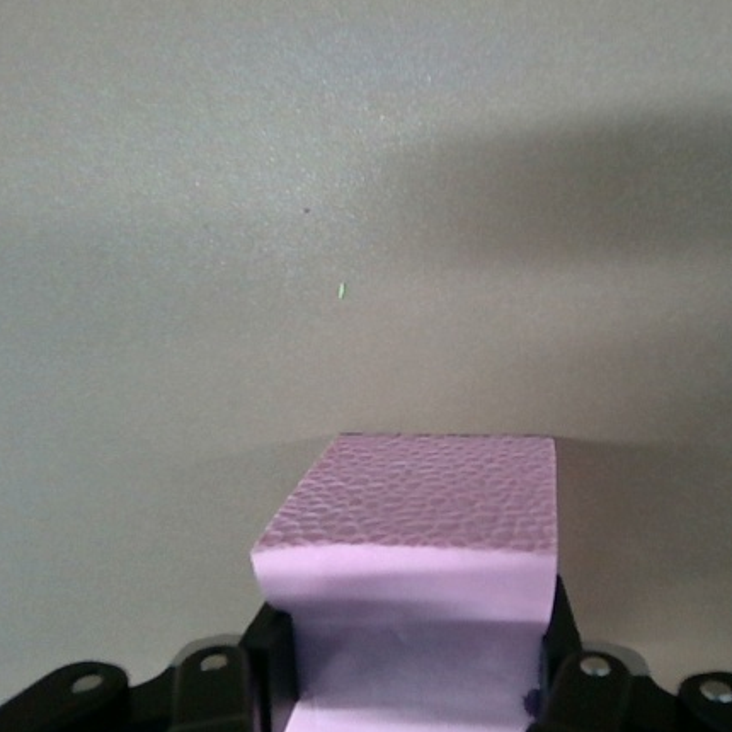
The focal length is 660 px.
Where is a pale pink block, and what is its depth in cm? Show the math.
Location: (407, 555)
Endpoints: (278, 606), (550, 606)
Size in the image = 550 - 278 = 272 px
Actual size ≈ 5.6 cm
Distance from the camera = focal length × actual size / size in the image = 660 × 5.6 / 272 = 13.6 cm
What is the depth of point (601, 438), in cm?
17.7
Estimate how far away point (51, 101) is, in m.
0.168
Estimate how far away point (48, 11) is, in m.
0.162
